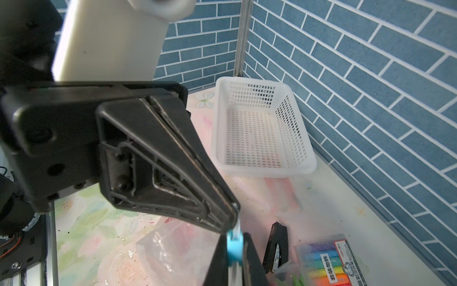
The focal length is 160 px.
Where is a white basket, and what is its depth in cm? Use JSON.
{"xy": [260, 144], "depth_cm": 55.3}
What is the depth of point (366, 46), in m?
0.378
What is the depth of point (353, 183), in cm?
52.1
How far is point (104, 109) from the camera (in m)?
0.073
